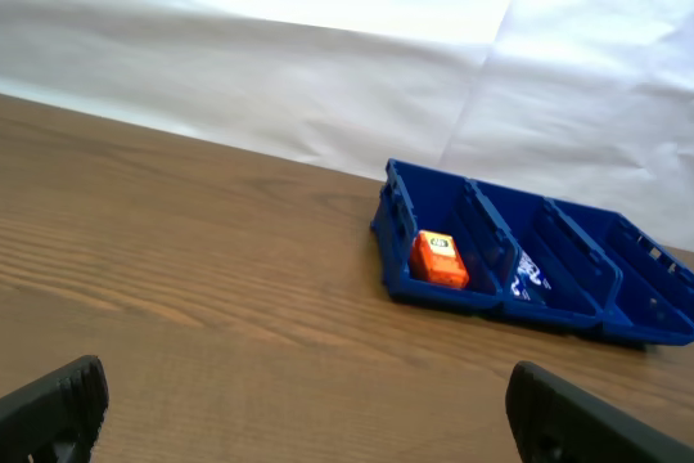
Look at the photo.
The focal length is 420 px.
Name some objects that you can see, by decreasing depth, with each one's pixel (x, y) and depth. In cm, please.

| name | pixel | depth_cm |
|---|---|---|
| blue and white packet | [528, 283] | 41.8 |
| orange box | [435, 257] | 39.0 |

